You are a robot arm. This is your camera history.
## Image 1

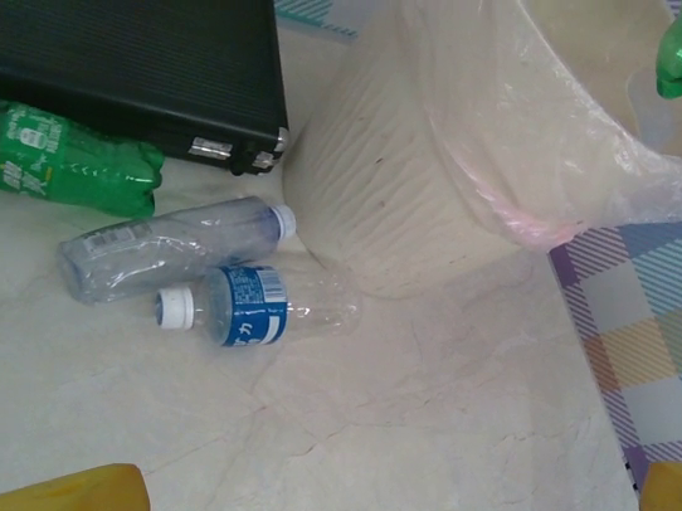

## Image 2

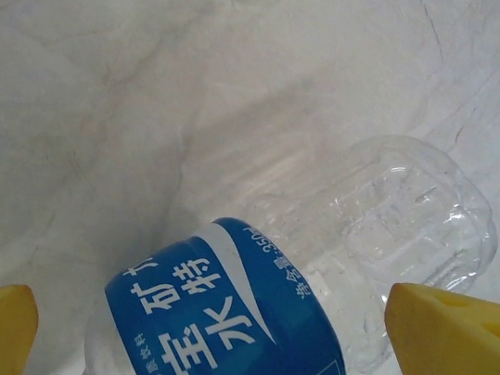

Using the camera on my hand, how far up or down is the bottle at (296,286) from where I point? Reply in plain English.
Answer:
Just 0.5cm up.
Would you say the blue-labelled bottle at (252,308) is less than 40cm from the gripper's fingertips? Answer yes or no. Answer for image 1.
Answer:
Yes
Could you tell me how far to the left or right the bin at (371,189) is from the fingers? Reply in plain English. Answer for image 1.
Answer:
1.4cm left, approximately.
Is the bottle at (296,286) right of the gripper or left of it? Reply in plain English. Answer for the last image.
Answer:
Right, judging by the image.
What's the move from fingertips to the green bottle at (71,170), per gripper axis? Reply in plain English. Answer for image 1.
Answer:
21.9cm left, 0.7cm up and 27.5cm forward, gripper frame.
